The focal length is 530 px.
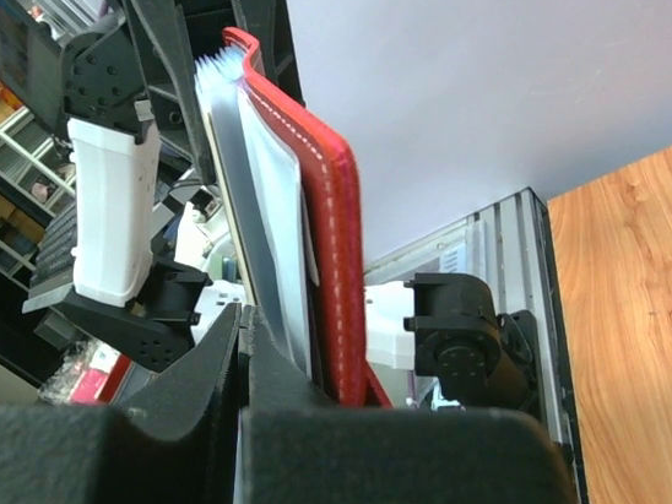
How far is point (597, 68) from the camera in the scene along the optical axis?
60.3 cm

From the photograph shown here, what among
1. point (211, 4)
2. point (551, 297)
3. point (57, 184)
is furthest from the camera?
point (57, 184)

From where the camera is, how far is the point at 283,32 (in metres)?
0.218

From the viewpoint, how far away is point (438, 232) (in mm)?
786

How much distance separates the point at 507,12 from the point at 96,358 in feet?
10.983

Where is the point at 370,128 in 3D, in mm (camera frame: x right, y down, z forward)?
(43, -162, 701)

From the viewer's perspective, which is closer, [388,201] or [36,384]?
[388,201]

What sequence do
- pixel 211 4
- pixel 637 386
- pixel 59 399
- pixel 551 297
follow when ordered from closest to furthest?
pixel 211 4
pixel 637 386
pixel 551 297
pixel 59 399

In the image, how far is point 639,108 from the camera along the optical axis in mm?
624

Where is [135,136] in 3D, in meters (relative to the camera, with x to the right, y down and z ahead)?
(-0.142, -0.082, 0.358)

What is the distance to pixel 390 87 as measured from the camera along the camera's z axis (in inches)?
25.95

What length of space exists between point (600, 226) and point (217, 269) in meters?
0.660

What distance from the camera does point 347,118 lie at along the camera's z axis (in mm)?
697

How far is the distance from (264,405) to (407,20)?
1.974 ft

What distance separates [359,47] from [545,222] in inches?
12.10

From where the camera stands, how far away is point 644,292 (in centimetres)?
50.7

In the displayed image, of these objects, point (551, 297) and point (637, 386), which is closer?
point (637, 386)

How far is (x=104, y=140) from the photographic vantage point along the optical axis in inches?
13.99

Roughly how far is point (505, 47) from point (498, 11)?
0.132 feet

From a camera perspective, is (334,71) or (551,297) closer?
(551,297)

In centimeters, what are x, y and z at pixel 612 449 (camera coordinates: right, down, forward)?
(20.9, 15.1, 43.2)

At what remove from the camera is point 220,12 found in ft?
0.729

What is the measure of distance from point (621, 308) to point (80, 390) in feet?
10.912
